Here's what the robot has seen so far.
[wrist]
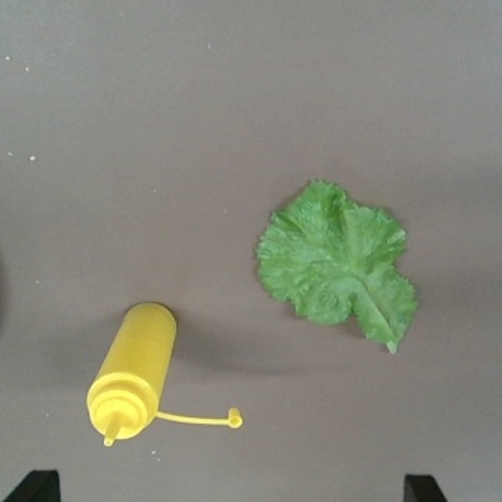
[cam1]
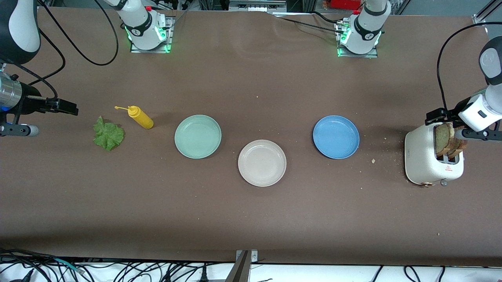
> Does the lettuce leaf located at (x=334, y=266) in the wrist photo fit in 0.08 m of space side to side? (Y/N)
N
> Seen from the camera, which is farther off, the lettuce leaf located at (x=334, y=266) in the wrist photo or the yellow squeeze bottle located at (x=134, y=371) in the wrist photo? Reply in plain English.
the lettuce leaf
